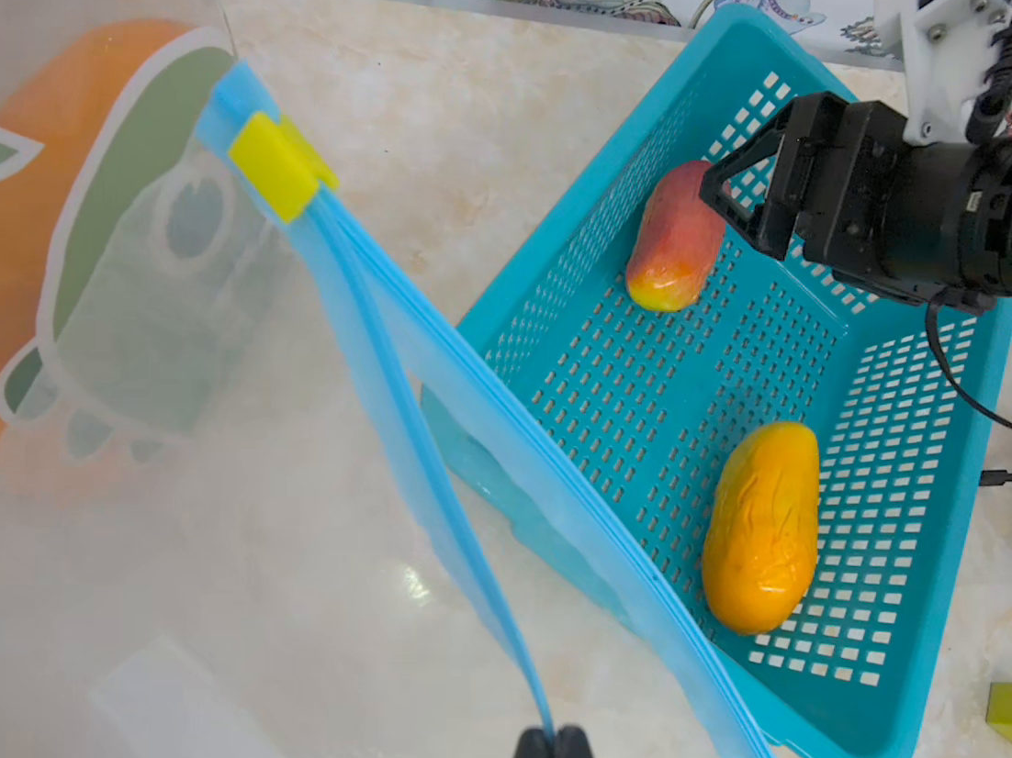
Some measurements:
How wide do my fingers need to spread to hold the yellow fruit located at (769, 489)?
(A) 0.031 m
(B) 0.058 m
B
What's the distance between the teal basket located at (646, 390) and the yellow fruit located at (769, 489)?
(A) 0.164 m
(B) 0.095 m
B
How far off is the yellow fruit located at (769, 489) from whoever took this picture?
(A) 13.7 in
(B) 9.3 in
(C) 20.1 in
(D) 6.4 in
A
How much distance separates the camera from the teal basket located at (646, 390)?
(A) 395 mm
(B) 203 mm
A
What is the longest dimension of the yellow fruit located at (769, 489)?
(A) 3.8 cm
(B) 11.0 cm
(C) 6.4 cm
B
